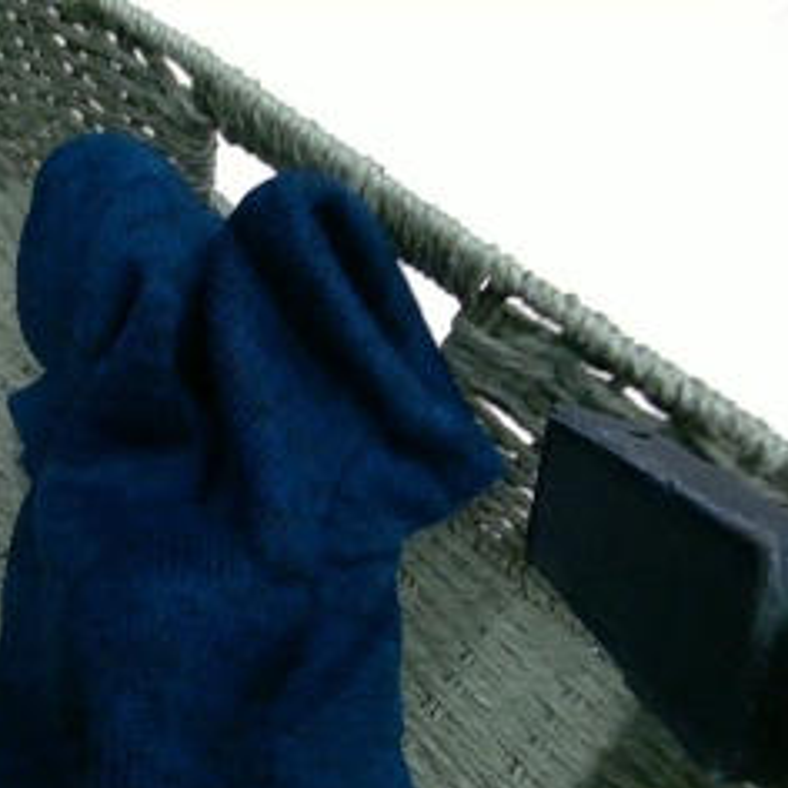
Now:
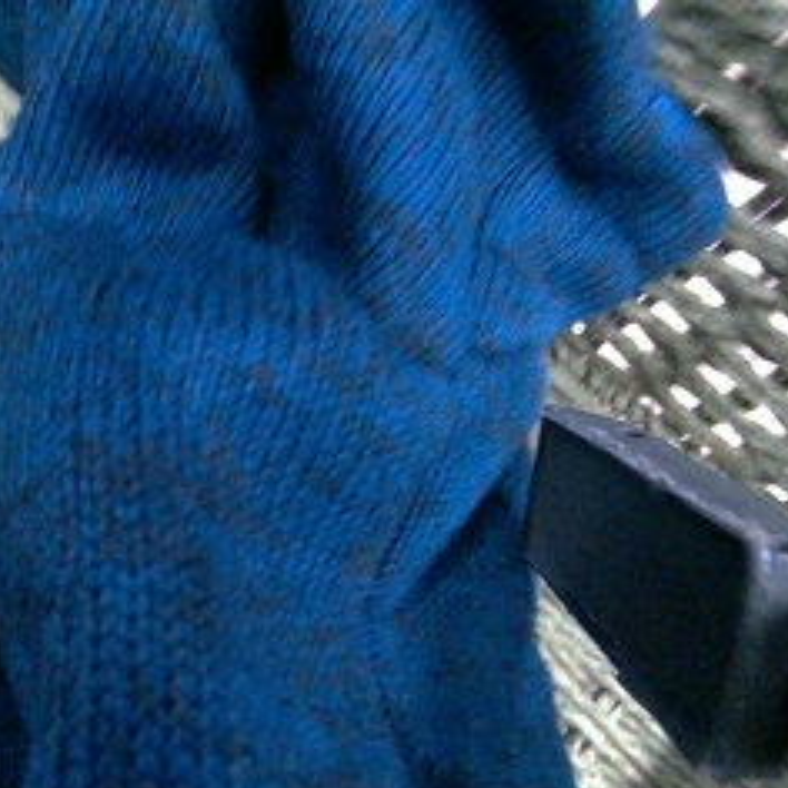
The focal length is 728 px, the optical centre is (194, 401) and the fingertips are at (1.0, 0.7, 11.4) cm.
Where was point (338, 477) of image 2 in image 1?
[233, 649]
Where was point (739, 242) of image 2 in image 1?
[520, 481]
